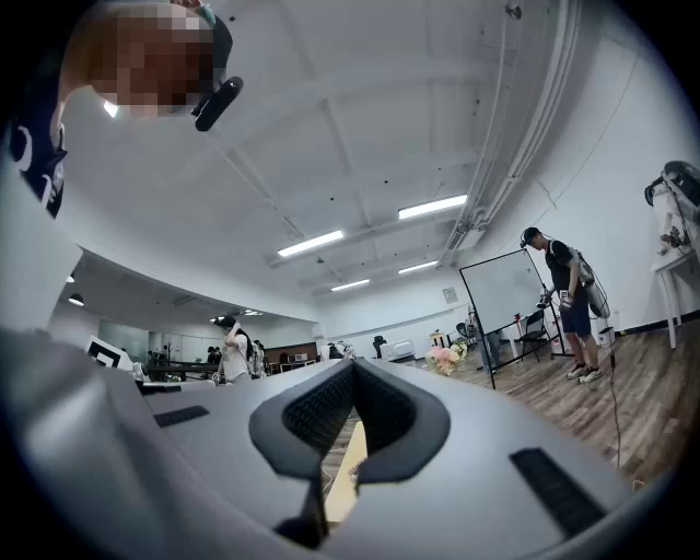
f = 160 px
### I'd like the distance from the camera to the point at (440, 272).
6.28 meters

### What's the camera's distance to the point at (256, 175)?
2.37 meters

### What's the distance from my viewpoint to the point at (245, 161)?
2.08 meters

### In three-dimensional space, how far apart are the point at (375, 209) and the point at (245, 161)?
2.80 meters

### What distance separates the point at (269, 299) from the camera?
4.28 meters

### Say whether the point at (375, 209) is located less than 8 meters from the camera that shot this. Reply YES or NO.
YES

